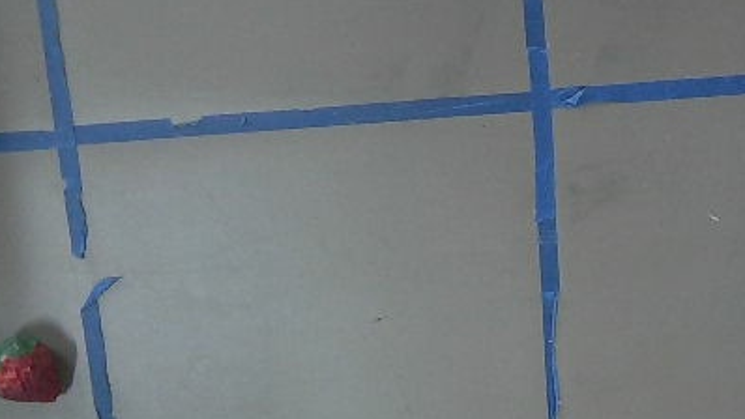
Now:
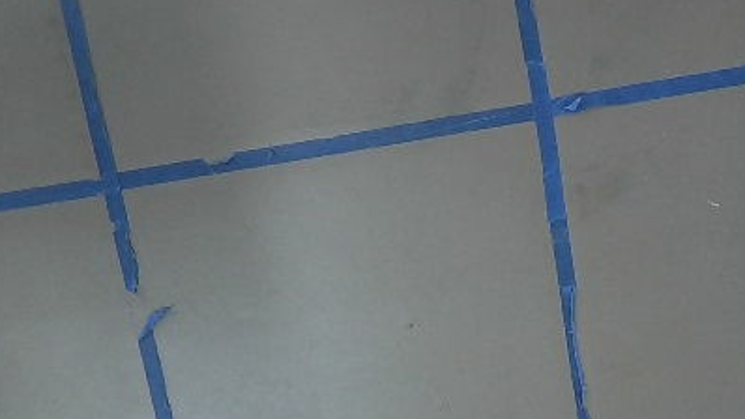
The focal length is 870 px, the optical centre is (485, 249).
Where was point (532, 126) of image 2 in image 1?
[528, 116]
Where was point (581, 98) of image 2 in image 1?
[583, 91]
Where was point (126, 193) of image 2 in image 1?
[81, 149]
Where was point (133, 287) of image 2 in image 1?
[81, 251]
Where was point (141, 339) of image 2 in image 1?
[84, 309]
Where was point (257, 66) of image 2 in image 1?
[237, 24]
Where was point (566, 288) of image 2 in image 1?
[548, 294]
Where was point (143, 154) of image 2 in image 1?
[103, 108]
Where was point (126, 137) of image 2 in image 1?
[87, 88]
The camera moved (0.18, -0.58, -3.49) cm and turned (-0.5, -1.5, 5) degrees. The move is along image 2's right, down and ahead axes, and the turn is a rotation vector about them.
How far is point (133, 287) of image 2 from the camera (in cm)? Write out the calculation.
In image 1: (81, 251)
Lens distortion: small
Corrected for the turn = (81, 251) rotated by (0.5, 1.5, -5) degrees = (110, 277)
Parallax in x = 110 - 133 = -23 px
Pixels from centre = 110 - 485 = -375 px
Depth = (focal length × move right - pixels from centre × move ahead) / parallax = (870 × 0.18 - (-375) × (-3.49)) / (-23) = (156.6 - 1308.75) / (-23) = -1152.15 / (-23) = 50.1 cm
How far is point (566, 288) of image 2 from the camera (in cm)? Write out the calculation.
In image 1: (548, 294)
Lens distortion: small
Corrected for the turn = (548, 294) rotated by (0.5, 1.5, -5) degrees = (574, 280)
Parallax in x = 574 - 566 = 8 px, too small to triangulate
Depth by eye ≈ 49.9 cm
